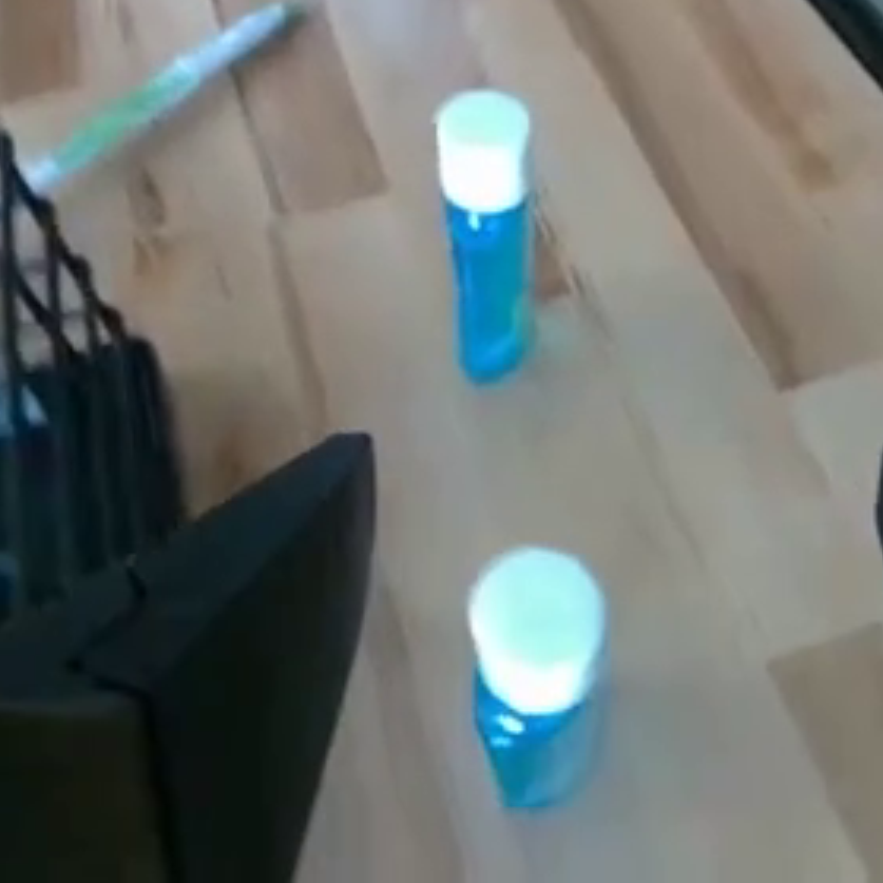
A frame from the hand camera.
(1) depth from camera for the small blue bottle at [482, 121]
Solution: 24.8 cm.
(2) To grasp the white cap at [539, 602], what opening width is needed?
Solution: 2.3 cm.
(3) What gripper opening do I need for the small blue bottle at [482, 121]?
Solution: 2.1 cm.
